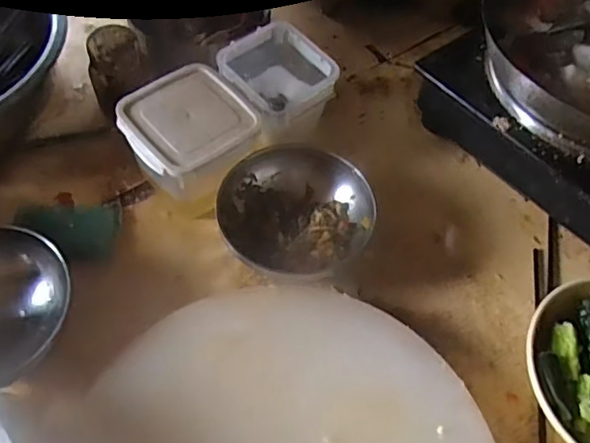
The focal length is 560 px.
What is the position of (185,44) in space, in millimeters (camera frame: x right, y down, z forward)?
(-158, -255, 812)

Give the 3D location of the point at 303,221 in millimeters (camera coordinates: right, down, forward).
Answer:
(10, 0, 656)

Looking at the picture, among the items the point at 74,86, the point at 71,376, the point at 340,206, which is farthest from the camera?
the point at 74,86

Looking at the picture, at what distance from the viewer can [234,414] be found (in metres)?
0.512

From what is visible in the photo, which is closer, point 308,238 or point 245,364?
point 245,364

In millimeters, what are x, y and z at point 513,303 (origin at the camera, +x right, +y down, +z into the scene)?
(245, 92, 634)

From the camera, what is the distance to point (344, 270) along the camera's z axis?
2.023ft

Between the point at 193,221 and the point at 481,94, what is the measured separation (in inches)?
15.76

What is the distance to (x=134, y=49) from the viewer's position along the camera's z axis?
2.335 ft

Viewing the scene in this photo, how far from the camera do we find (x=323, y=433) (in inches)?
19.74

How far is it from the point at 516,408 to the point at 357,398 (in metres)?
0.174

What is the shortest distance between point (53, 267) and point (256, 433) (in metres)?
0.261

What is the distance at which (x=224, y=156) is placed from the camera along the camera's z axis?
2.022 feet

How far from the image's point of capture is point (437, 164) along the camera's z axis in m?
0.747

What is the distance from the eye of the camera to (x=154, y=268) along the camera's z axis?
65.0 cm

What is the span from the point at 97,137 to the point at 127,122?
18.8 cm

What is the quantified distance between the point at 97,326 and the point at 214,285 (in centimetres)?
13.2

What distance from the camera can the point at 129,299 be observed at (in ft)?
2.058

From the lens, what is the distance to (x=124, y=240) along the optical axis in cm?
66.2

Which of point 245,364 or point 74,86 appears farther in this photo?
point 74,86

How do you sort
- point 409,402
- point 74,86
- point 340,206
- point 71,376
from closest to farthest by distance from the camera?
point 409,402, point 71,376, point 340,206, point 74,86

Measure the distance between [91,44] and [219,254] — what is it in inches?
11.91

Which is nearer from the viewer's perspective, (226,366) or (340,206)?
(226,366)
